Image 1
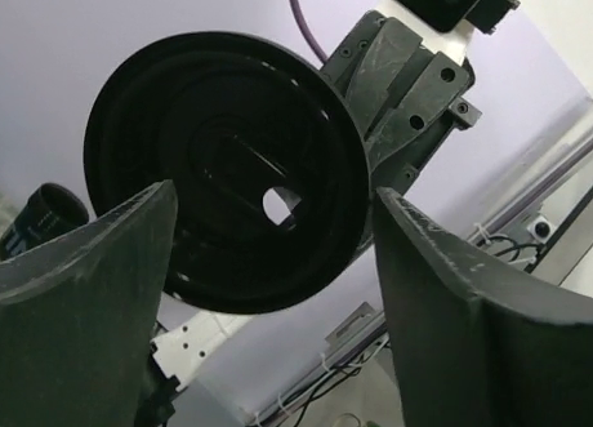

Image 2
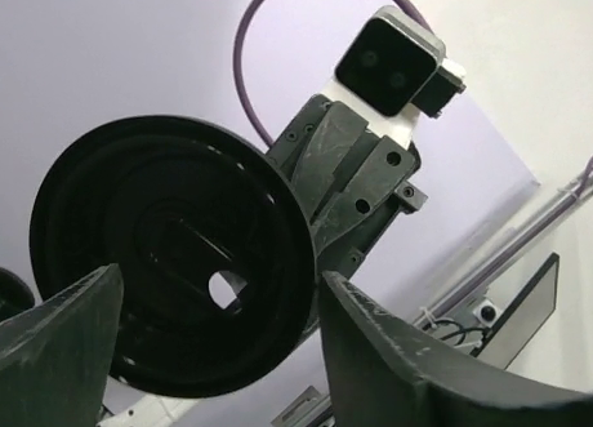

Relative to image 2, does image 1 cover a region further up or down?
down

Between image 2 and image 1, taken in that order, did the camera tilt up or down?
down

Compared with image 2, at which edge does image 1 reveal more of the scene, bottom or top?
bottom

